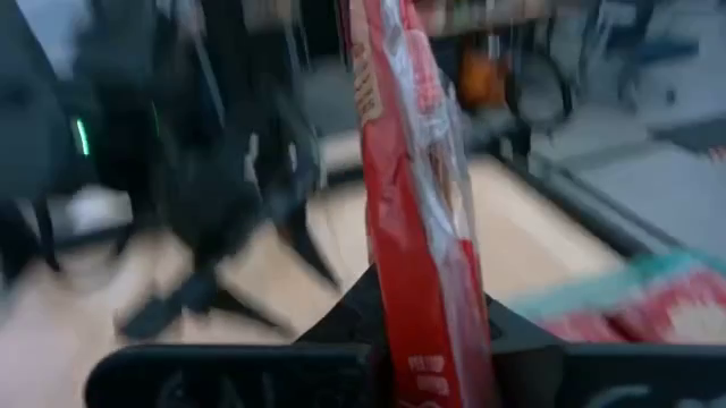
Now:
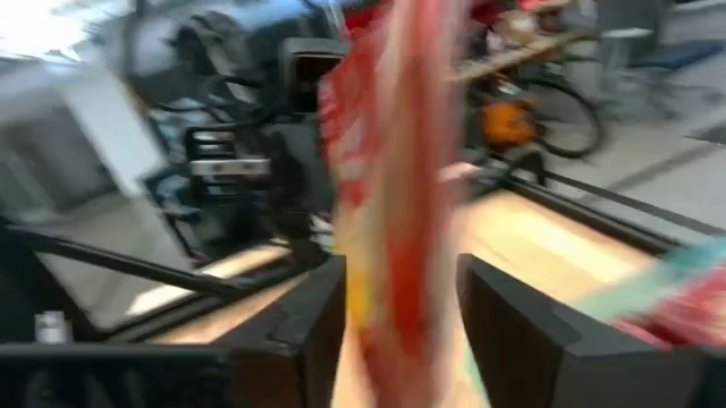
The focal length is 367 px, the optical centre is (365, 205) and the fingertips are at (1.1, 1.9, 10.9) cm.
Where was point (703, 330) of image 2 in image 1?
[658, 330]
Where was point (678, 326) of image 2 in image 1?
[637, 325]
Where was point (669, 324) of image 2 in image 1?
[629, 322]
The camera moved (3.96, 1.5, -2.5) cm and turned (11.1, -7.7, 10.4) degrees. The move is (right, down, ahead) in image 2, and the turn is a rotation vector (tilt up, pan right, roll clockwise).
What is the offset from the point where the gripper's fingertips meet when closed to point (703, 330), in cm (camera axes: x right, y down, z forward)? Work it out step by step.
Same point in image 1: (658, 330)
Lens distortion: small
Corrected for the turn = (658, 330) rotated by (-11.1, 7.7, -10.4) degrees = (810, 365)
Parallax in x = 810 - 703 = 107 px
Pixels from centre = 810 - 365 = 445 px
Depth = (focal length * move right - pixels from centre * move ahead) / parallax = (367 * 3.96 - 445 * (-2.5)) / 107 = (1453.32 - (-1112.5)) / 107 = 2565.82 / 107 = 24.0 cm
Right of the camera ~ 22.4 cm
Down from the camera ~ 8.2 cm
From the fingertips = (right, down, depth) - fingertips = (22.4, 8.2, 24.0) - (1.1, 1.9, 10.9) = (21.3, 6.3, 13.1) cm
Between the fingers? no
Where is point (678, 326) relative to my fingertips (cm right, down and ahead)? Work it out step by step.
Same point in image 1: (637, 325)
Lens distortion: small
Corrected for the turn = (637, 325) rotated by (-11.1, 7.7, -10.4) degrees = (779, 362)
Parallax in x = 779 - 678 = 101 px
Pixels from centre = 779 - 365 = 414 px
Depth = (focal length * move right - pixels from centre * move ahead) / parallax = (367 * 3.96 - 414 * (-2.5)) / 101 = (1453.32 - (-1035)) / 101 = 2488.32 / 101 = 24.6 cm
Right of the camera ~ 21.3 cm
Down from the camera ~ 8.3 cm
From the fingertips = (right, down, depth) - fingertips = (21.3, 8.3, 24.6) - (1.1, 1.9, 10.9) = (20.2, 6.4, 13.7) cm
Between the fingers? no
